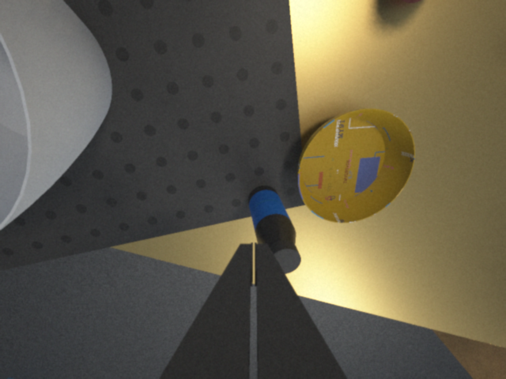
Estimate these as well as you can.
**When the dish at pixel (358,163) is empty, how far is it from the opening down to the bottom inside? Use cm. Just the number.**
4

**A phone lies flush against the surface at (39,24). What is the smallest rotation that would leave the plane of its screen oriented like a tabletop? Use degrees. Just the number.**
84

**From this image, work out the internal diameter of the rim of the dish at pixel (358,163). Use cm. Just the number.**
14

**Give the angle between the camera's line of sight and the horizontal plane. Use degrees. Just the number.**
64

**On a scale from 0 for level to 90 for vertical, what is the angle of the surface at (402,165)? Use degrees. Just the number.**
72

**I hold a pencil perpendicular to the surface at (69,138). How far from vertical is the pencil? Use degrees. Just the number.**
84

